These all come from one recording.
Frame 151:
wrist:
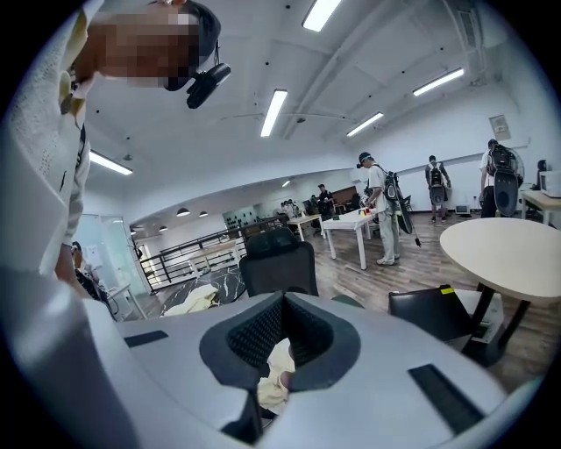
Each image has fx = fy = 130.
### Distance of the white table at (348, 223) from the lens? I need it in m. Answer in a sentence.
It's about 1.95 m away.

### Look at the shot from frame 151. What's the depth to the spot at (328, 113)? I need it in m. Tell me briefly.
3.25 m.

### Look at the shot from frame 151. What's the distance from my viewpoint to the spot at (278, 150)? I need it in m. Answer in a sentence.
The spot at (278, 150) sits about 4.14 m away.

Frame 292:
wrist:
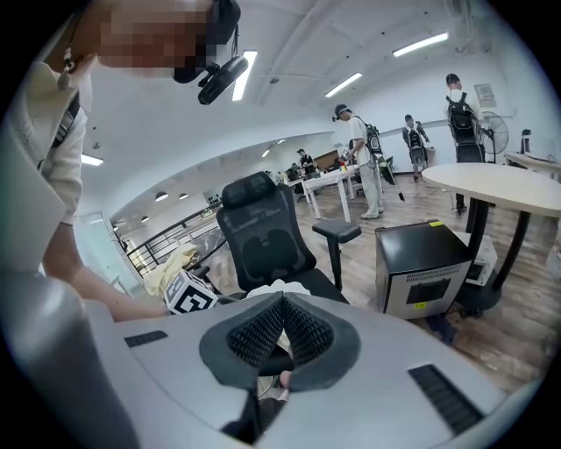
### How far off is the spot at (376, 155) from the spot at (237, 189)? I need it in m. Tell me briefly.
Roughly 2.00 m.

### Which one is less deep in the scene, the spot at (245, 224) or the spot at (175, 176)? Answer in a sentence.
The nearer one is the spot at (245, 224).

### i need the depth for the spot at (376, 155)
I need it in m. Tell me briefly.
1.54 m from the camera.

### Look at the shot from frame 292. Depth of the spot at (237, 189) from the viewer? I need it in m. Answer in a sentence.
The depth is 0.85 m.

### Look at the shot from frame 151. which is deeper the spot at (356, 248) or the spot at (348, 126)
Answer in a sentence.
The spot at (348, 126), it's more distant.

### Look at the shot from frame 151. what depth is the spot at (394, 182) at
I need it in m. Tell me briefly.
1.45 m from the camera.

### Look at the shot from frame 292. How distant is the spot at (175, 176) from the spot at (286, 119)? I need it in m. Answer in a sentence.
I'd say 4.08 m.

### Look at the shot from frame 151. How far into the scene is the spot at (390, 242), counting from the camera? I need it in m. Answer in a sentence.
The depth is 1.68 m.

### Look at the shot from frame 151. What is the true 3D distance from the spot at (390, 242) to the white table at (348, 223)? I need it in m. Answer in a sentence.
It's about 0.74 m.

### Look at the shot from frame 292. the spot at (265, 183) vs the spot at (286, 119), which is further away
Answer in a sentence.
The farther one is the spot at (286, 119).

